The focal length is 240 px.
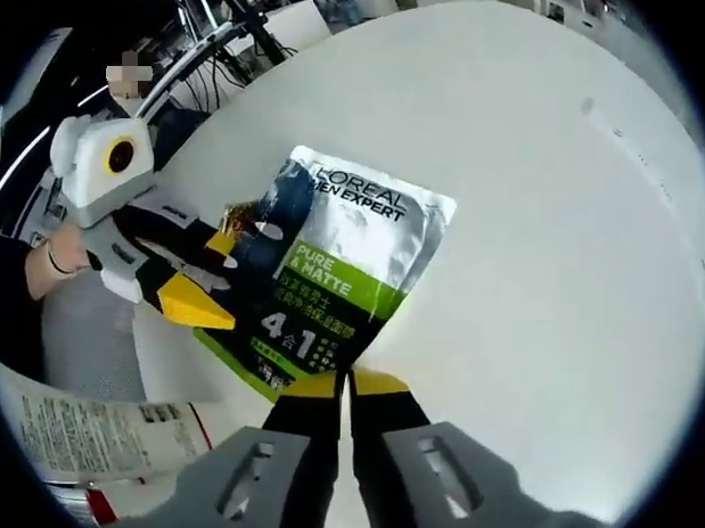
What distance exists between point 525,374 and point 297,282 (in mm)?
136

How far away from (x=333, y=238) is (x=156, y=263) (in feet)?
0.362

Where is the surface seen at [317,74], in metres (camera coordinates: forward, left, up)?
(0.243, 0.045, 0.252)

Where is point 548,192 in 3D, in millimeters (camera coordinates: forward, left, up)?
(113, -129, 46)

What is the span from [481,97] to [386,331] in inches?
8.30

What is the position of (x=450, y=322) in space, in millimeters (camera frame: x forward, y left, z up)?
(114, -50, -30)

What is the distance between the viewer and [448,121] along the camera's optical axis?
6.06 inches

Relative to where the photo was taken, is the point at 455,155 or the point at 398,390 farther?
the point at 455,155

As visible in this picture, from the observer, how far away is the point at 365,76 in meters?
0.208

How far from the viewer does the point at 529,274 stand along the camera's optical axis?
0.347 feet

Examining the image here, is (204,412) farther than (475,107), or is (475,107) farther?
(475,107)

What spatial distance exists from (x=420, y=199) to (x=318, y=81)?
0.229 metres

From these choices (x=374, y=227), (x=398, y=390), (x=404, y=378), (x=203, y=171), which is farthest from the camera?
(x=203, y=171)

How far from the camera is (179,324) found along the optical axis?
0.579 feet

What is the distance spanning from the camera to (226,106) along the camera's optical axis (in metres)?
0.310

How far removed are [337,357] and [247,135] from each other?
0.260 metres

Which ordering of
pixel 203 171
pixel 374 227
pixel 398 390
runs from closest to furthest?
pixel 398 390 < pixel 374 227 < pixel 203 171

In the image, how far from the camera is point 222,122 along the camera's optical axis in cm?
28.4

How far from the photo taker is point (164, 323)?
0.609 ft

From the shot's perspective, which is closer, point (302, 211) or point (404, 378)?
point (404, 378)

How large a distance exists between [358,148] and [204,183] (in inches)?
7.50

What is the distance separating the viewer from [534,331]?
9.6 cm

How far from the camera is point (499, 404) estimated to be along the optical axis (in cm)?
9.0
